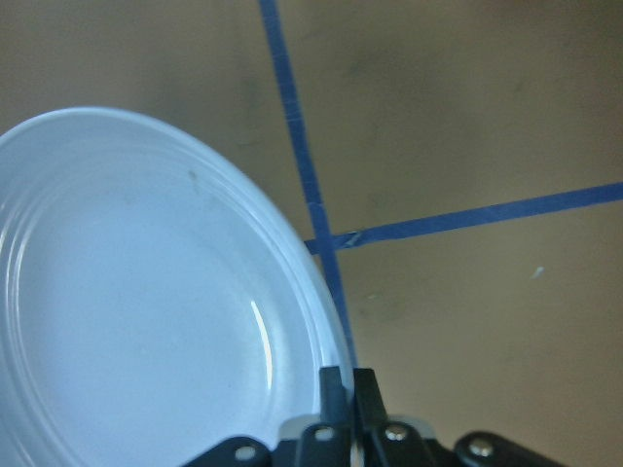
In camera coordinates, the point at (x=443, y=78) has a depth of 25.1 cm.
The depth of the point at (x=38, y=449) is 19.4 cm.
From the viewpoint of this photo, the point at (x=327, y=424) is 11.8 cm away.
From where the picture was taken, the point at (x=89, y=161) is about 17.2 cm away.
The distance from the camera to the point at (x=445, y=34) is 24.6 cm.
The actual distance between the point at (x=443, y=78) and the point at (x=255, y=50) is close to 10.8 cm.
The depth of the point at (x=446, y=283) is 27.2 cm.
